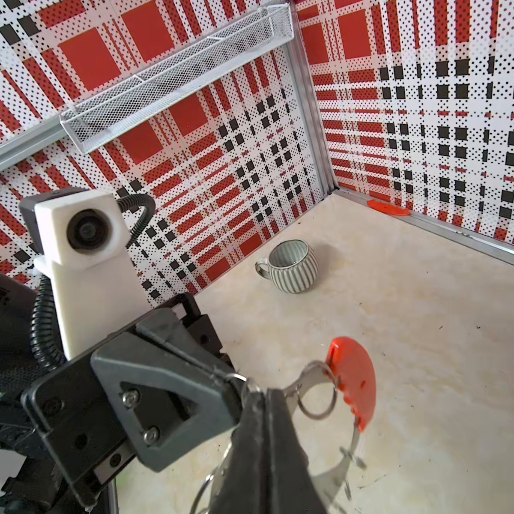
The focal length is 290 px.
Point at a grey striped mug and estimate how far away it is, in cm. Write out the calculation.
Position in the image: (298, 270)
Opposite edges: (274, 248), (307, 289)
Apparent size = √((307 − 274)² + (289 − 248)²) = 53 px
Real size ≈ 10.8 cm
Depth = focal length × real size ÷ apparent size = 290 × 10.8 ÷ 53 = 59.1 cm
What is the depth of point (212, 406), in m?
0.115
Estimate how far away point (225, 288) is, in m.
0.693
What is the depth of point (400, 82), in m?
0.526
